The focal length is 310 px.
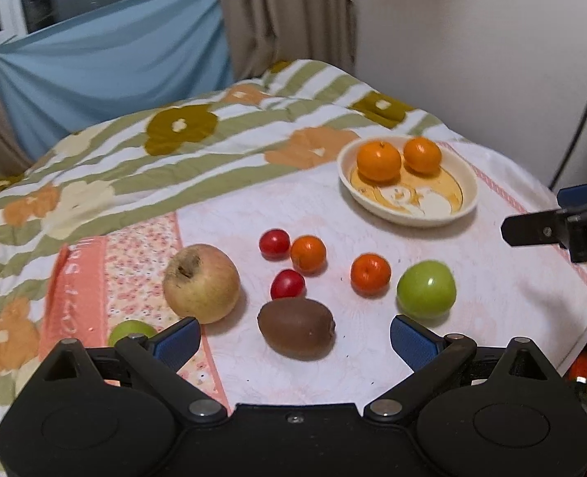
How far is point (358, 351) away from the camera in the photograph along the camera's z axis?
9.93 inches

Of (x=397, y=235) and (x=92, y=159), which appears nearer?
(x=397, y=235)

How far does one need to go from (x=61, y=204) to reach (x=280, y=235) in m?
0.801

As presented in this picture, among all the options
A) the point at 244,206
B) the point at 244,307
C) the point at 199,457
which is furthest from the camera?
the point at 244,206

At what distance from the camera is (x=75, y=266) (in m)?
0.325

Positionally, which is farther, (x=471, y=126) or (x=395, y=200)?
(x=471, y=126)

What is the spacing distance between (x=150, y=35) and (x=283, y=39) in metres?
0.626

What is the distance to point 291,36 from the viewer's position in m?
1.134

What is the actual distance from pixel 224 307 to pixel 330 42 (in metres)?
1.538

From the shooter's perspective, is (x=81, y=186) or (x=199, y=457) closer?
(x=199, y=457)

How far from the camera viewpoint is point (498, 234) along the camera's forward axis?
335 mm

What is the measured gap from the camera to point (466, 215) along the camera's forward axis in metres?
0.361

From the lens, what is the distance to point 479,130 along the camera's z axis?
3.088ft

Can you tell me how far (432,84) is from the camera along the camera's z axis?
41.11 inches

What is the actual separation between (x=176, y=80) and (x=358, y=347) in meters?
1.490

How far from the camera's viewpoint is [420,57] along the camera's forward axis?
3.372 ft

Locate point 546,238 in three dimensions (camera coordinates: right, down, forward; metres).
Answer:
(0.135, -0.002, 0.123)

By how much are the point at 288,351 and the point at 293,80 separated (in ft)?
3.766

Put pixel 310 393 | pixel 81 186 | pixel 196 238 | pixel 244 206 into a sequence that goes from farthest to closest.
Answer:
pixel 81 186 → pixel 244 206 → pixel 196 238 → pixel 310 393

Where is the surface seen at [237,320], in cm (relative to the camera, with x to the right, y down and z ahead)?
(-5.4, 7.8, 28.1)

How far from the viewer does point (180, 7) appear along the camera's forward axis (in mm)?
1050

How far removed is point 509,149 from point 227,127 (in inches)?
37.54

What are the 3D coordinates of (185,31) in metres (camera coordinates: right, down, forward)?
(-0.508, -0.987, 1.143)
